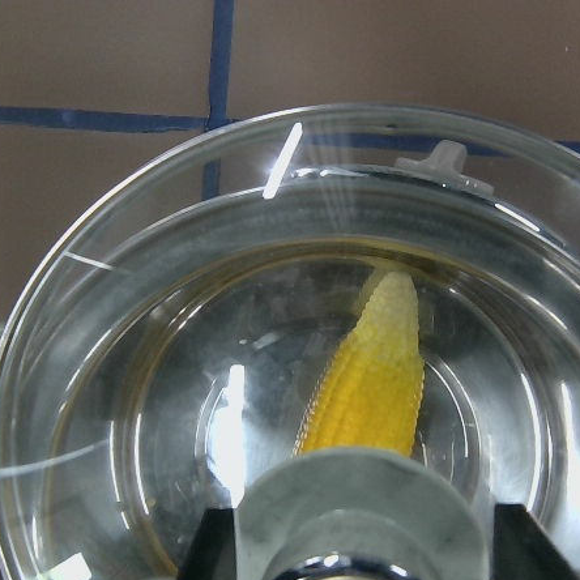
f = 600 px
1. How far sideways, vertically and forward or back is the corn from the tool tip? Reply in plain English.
Move 0.7 cm to the right, 2.5 cm up and 8.1 cm forward.
